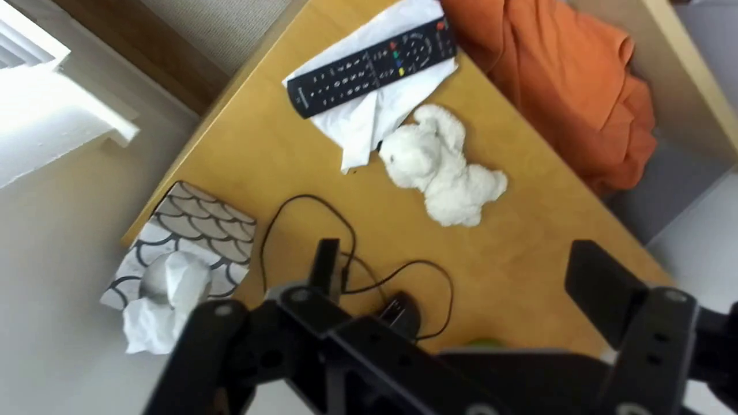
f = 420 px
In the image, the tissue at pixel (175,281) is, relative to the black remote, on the left.
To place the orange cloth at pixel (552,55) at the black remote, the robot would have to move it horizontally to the left in the image.
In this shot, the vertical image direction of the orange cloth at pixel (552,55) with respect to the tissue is up.
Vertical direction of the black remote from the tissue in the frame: up
